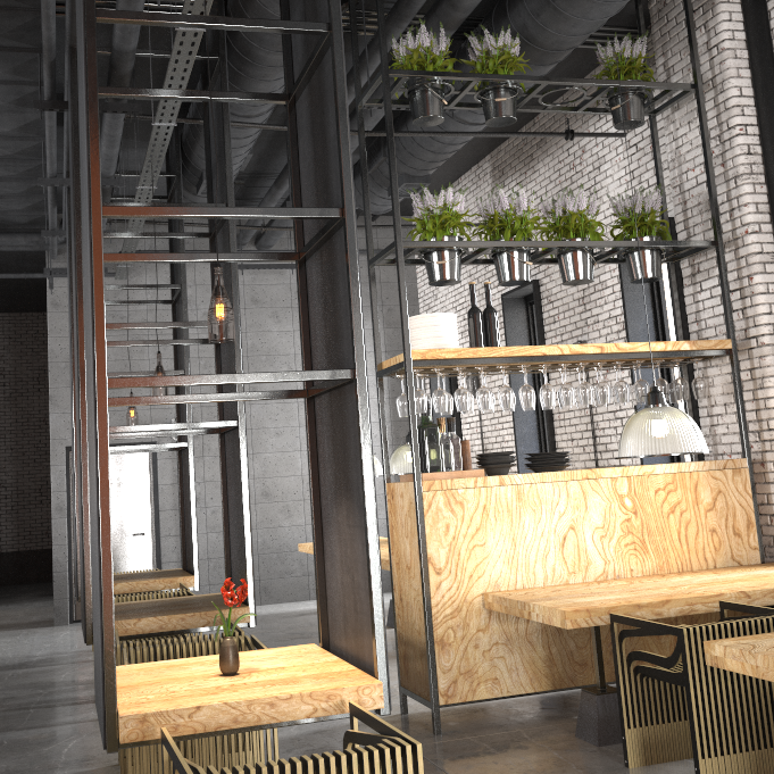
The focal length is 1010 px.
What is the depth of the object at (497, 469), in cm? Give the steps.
Endpoints: (480, 467), (514, 465)
Physical size: about 21.3 cm
Apparent size = sqrt((514 - 480)^2 + (467 - 465)^2) = 34 px
Depth = focal length * physical size / apparent size = 1010 * 21.3 / 34 = 632.7 cm
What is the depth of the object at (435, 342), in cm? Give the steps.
Endpoints: (411, 343), (459, 342)
Physical size: about 30.9 cm
Apparent size = sqrt((459 - 411)^2 + (343 - 342)^2) = 48 px
Depth = focal length * physical size / apparent size = 1010 * 30.9 / 48 = 650.2 cm
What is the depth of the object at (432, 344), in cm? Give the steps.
Endpoints: (411, 344), (459, 343)
Physical size: about 30.7 cm
Apparent size = sqrt((459 - 411)^2 + (344 - 343)^2) = 48 px
Depth = focal length * physical size / apparent size = 1010 * 30.7 / 48 = 646.0 cm
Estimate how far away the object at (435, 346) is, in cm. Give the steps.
Endpoints: (411, 347), (458, 343)
Physical size: about 30.3 cm
Apparent size = sqrt((458 - 411)^2 + (347 - 343)^2) = 47 px
Depth = focal length * physical size / apparent size = 1010 * 30.3 / 47 = 651.1 cm
